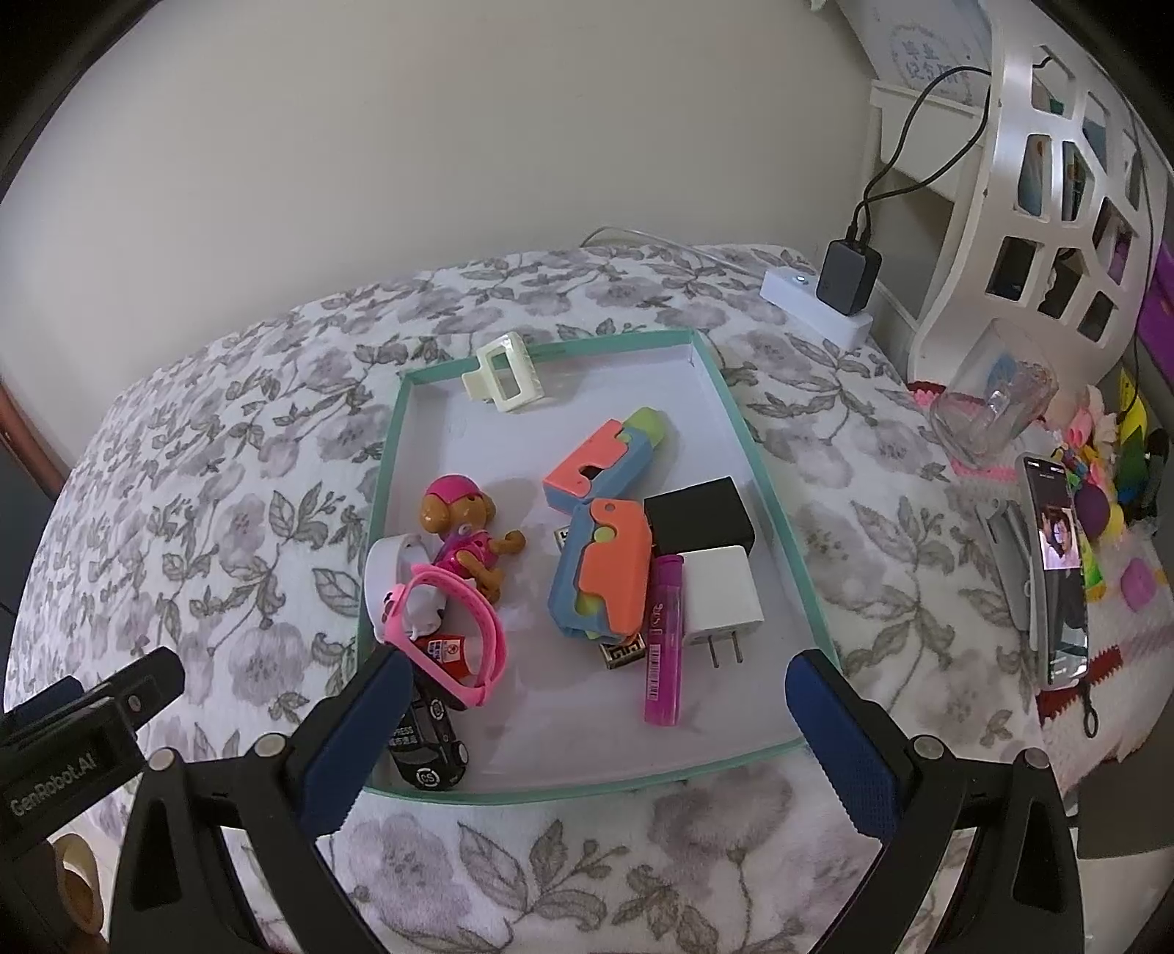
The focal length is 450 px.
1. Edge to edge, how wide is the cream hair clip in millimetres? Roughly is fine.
The cream hair clip has a width of 51 millimetres.
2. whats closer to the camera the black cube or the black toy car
Looking at the black cube and the black toy car, what sits nearer the lens is the black toy car.
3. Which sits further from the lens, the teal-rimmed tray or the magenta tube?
From the camera's viewpoint, the farther of the magenta tube and the teal-rimmed tray is the teal-rimmed tray.
